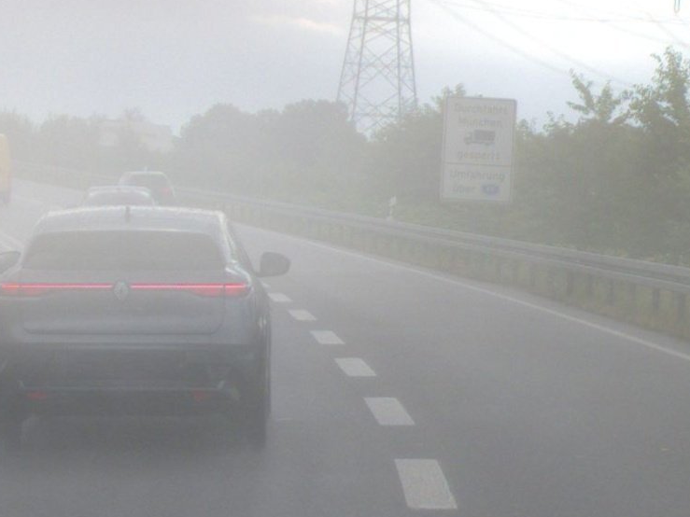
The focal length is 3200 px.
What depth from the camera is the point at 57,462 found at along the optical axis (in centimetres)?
1856

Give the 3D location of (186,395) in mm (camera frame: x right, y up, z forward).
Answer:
(-916, -782, 18495)

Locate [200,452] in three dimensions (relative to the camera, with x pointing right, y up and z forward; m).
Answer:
(-0.83, -1.11, 18.42)

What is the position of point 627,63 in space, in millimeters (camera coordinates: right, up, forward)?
(6213, 4240, 70071)

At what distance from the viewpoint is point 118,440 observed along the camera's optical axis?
1853 centimetres

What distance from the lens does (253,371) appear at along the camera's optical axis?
731 inches

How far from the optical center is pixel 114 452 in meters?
18.6

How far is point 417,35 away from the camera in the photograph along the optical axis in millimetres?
69987

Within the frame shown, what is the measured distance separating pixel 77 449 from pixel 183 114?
6.61 ft

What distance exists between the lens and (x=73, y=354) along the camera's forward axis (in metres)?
18.5

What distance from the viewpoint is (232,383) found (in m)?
18.5

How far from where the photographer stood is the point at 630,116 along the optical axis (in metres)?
78.6

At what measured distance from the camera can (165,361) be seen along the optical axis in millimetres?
18478
